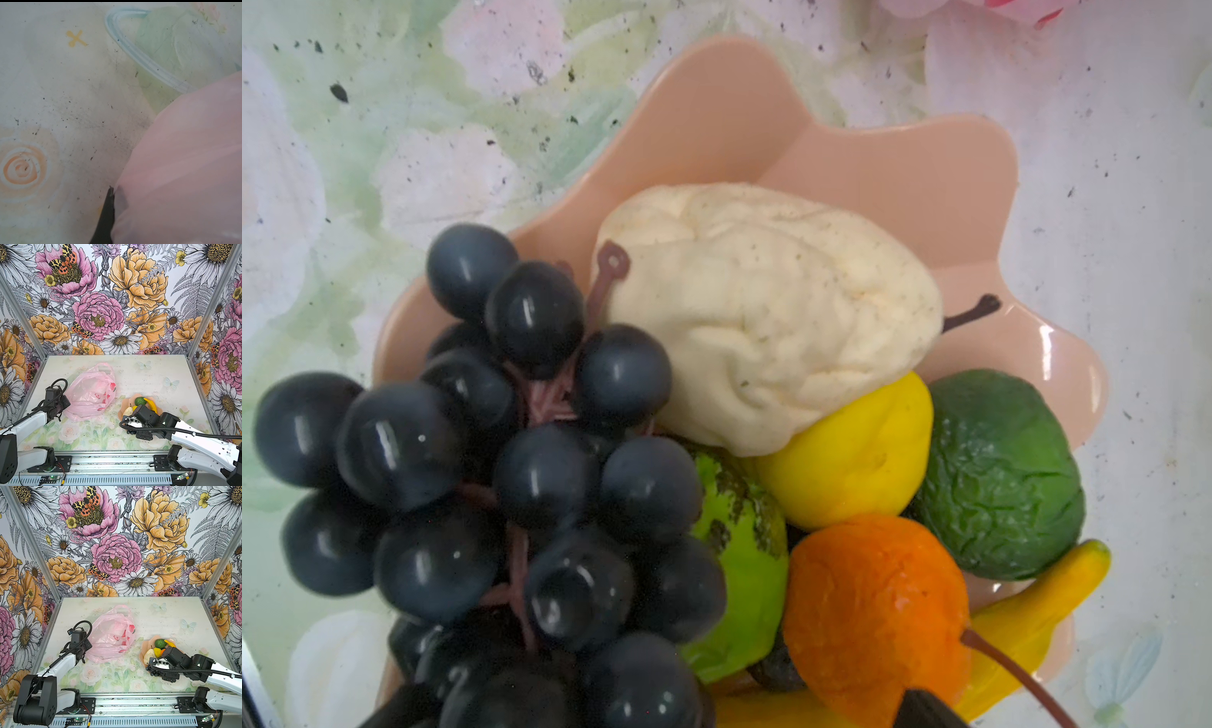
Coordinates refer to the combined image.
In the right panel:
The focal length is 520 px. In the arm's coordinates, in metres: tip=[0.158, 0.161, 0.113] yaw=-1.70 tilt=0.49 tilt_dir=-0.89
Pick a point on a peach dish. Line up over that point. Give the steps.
Peach dish: at (895, 159)
Where the gripper would land: (555, 535)
Error right in the picture ≈ 0.101 m
Error up in the picture ≈ 0.119 m
Picture right, in the arm's axes = (cos(yaw), sin(yaw)) = (cos(-1.70), sin(-1.70)) = (-0.129, -0.992)
Picture up, in the arm's axes = (-sin(yaw), cos(yaw)) = (0.992, -0.129)
Move = error right × picture right + error up × picture up = 0.101 × (-0.129, -0.992) + 0.119 × (0.992, -0.129) = (0.105, -0.116) m
Goal = tip + move = (0.158, 0.161) + (0.105, -0.116) = (0.263, 0.045) m
Length of the move = √(0.105² + (-0.116)²) = 0.156 m
Lined up before moving (within 0.02 m)? 0.156 ≥ 0.02, so no
